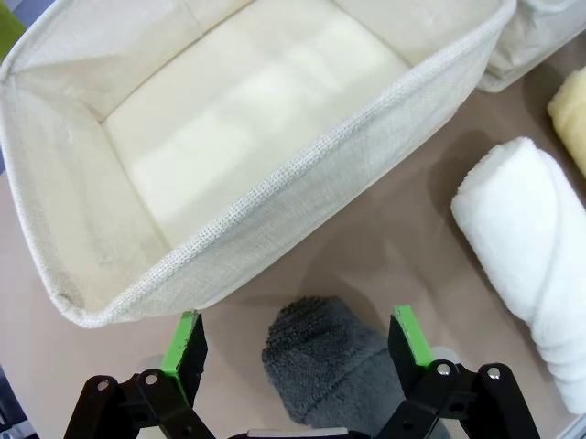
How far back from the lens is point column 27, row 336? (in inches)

10.8 inches

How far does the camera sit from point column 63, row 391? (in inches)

10.3 inches

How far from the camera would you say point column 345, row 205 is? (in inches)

9.7 inches

